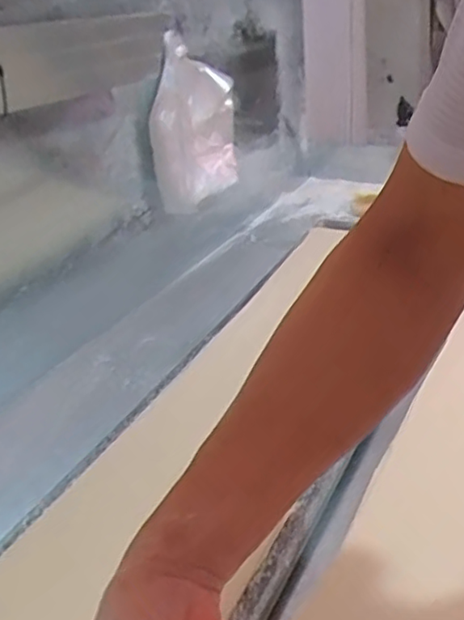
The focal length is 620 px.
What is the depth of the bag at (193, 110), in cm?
102.8
